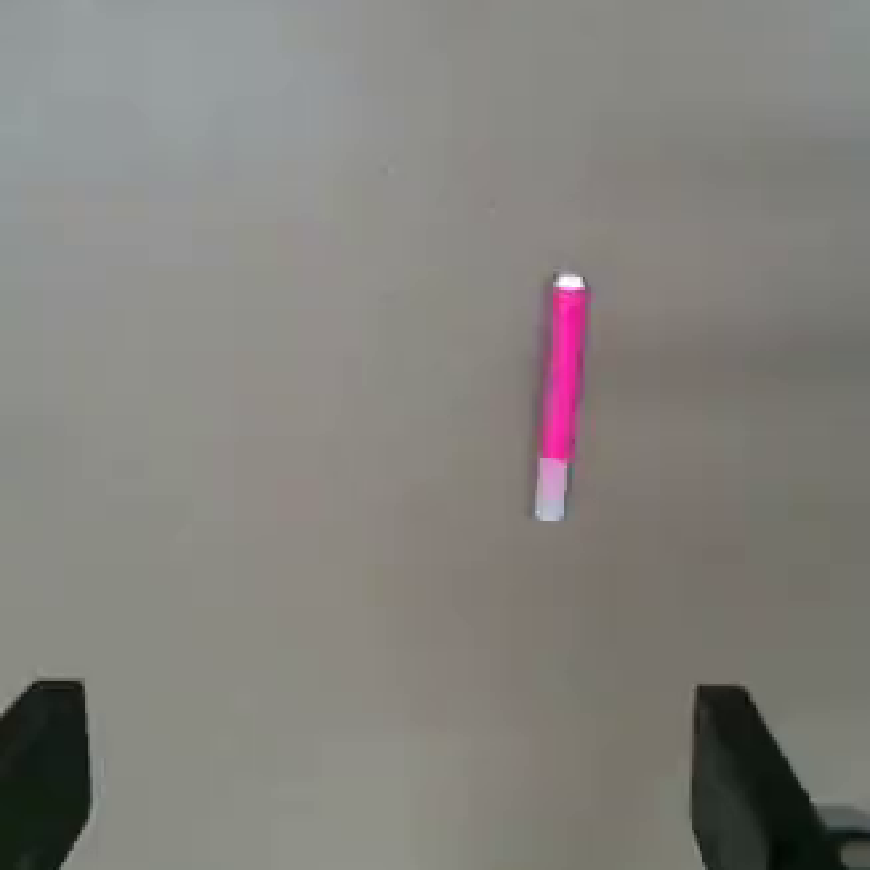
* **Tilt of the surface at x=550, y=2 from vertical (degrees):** 90 degrees
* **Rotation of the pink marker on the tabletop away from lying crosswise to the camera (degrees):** 86 degrees
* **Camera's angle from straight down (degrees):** 18 degrees
